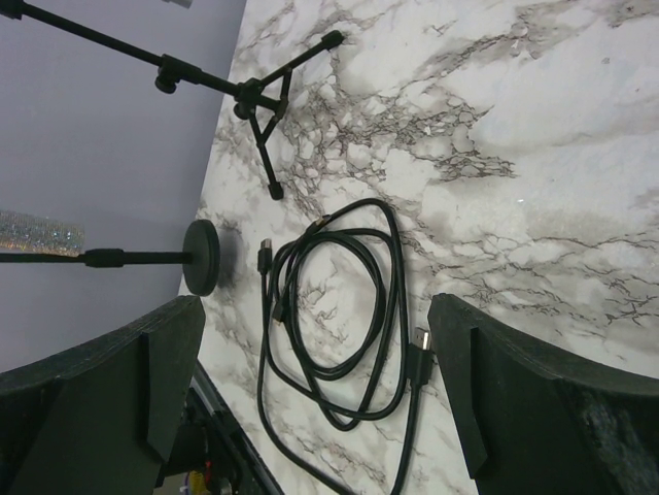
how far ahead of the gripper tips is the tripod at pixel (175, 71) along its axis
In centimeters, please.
About 33.0 centimeters.
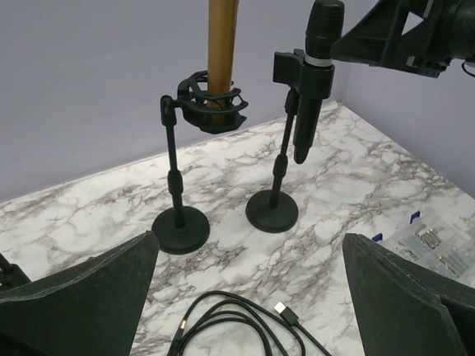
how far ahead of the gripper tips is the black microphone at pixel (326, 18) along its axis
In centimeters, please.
About 32.3 centimeters.
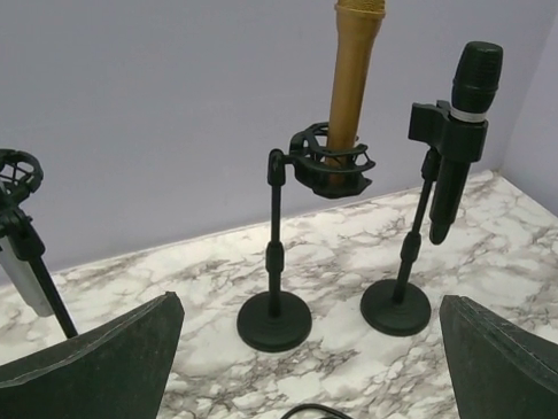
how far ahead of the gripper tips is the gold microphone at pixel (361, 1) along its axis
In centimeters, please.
About 35.8 centimeters.
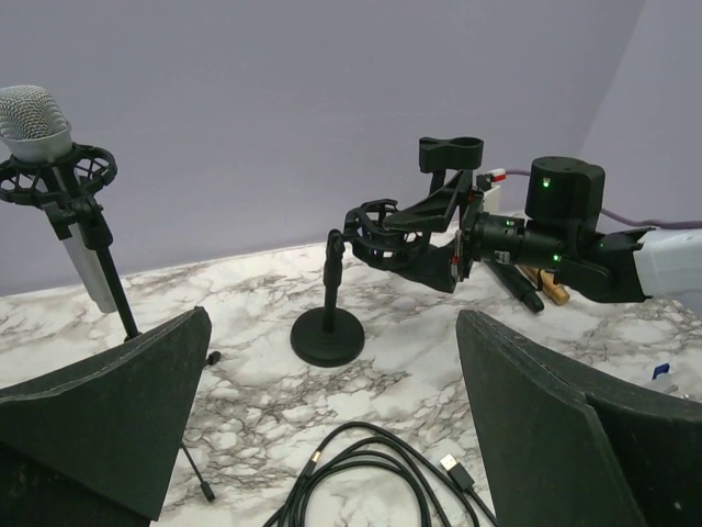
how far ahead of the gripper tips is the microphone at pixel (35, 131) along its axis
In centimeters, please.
About 21.3 centimeters.
